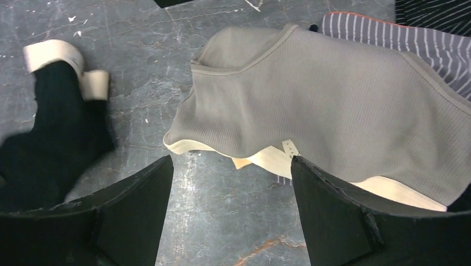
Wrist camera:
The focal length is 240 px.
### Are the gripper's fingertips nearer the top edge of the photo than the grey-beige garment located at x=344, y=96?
No

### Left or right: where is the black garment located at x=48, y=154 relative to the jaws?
Left

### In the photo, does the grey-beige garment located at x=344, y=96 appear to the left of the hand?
No

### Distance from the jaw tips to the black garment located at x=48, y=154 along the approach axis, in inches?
2.5 in

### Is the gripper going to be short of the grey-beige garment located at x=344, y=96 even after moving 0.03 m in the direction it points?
Yes

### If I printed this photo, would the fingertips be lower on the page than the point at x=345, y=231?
No

